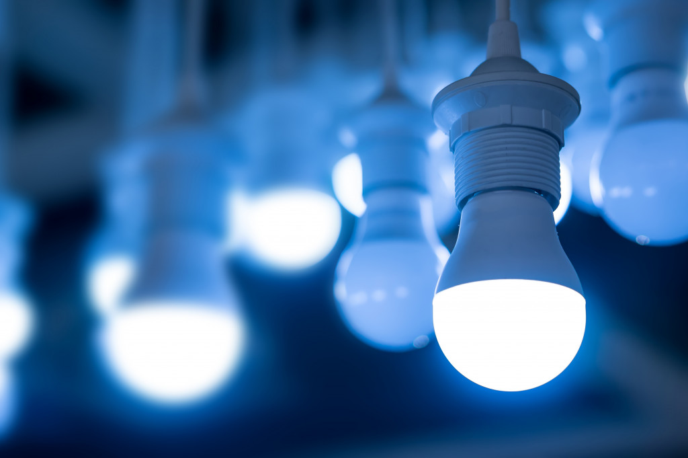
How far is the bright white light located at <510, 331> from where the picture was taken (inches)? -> 17.4 in
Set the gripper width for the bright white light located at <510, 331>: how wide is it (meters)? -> 0.057 m
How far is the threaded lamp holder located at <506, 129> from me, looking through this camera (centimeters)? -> 48.1 cm
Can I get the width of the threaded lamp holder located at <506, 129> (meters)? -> 0.055 m
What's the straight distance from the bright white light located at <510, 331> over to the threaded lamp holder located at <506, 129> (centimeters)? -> 8.9 cm
